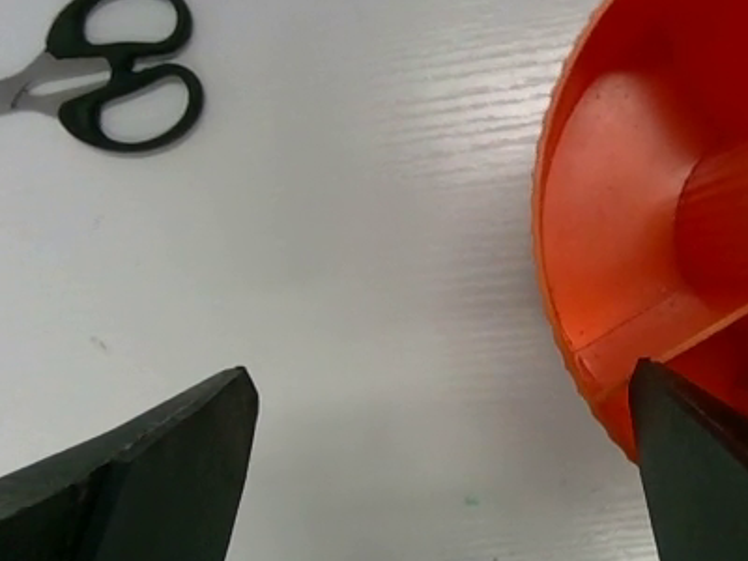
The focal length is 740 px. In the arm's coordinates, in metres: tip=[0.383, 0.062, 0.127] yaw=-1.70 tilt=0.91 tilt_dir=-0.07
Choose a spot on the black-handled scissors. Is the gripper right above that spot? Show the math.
Black-handled scissors: pixel (71, 55)
Spot straight below the gripper: (476, 352)
Gap right in the image ~ -0.137 m
Gap up in the image ~ 0.104 m
Image right, in the arm's axes = (cos(yaw), sin(yaw)) = (cos(-1.70), sin(-1.70)) = (-0.129, -0.992)
Image up, in the arm's axes = (-sin(yaw), cos(yaw)) = (0.992, -0.129)
Move = gap right * image right + gap up * image up = -0.137 * (-0.129, -0.992) + 0.104 * (0.992, -0.129) = (0.121, 0.122) m
New position = tip + move = (0.383, 0.062) + (0.121, 0.122) = (0.504, 0.184) m
Distance to move = sqrt(0.121**2 + 0.122**2) = 0.172 m
Lined up (within 0.02 m)? 0.172 >= 0.02, so no
